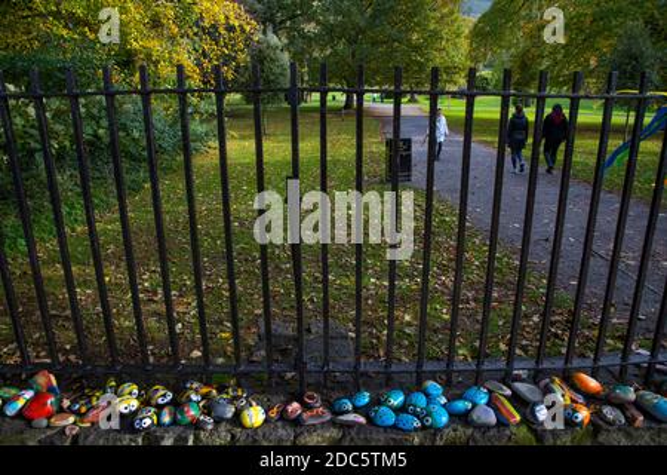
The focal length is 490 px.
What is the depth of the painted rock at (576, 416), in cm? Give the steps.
Opposite edges: (564, 415), (590, 415)
Actual span ≈ 14.1 cm
Span in pixels = 590 − 564 = 26 px
Depth = focal length × actual span ÷ span in pixels = 490 × 14.1 ÷ 26 = 265.7 cm
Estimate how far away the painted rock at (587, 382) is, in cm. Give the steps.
Opposite edges: (571, 375), (602, 393)
Actual span ≈ 21.2 cm
Span in pixels = √((602 − 571)² + (393 − 375)²) = 36 px
Depth = focal length × actual span ÷ span in pixels = 490 × 21.2 ÷ 36 = 288.6 cm
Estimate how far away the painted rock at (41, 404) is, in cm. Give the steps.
Opposite edges: (22, 409), (57, 409)
Actual span ≈ 19.1 cm
Span in pixels = 57 − 22 = 35 px
Depth = focal length × actual span ÷ span in pixels = 490 × 19.1 ÷ 35 = 267.4 cm
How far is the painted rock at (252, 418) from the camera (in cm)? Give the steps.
Opposite edges: (239, 416), (266, 416)
Actual span ≈ 14.5 cm
Span in pixels = 266 − 239 = 27 px
Depth = focal length × actual span ÷ span in pixels = 490 × 14.5 ÷ 27 = 263.1 cm
